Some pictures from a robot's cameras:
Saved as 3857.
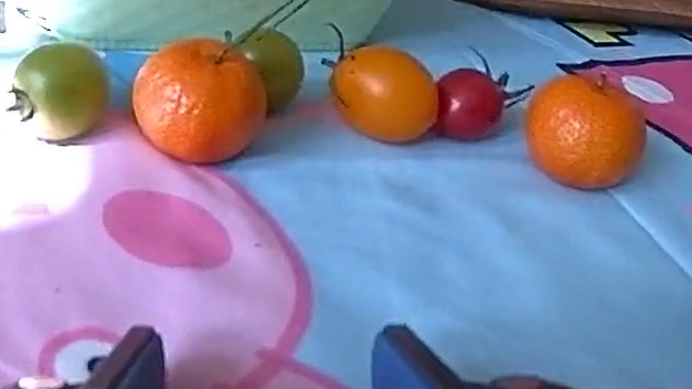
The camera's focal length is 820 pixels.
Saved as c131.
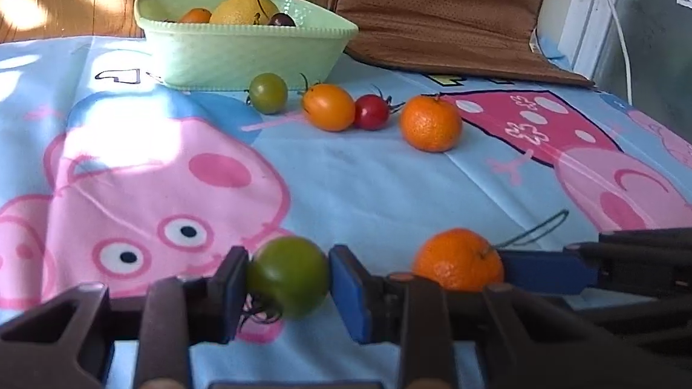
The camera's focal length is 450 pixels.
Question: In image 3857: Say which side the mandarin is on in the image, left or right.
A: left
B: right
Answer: A

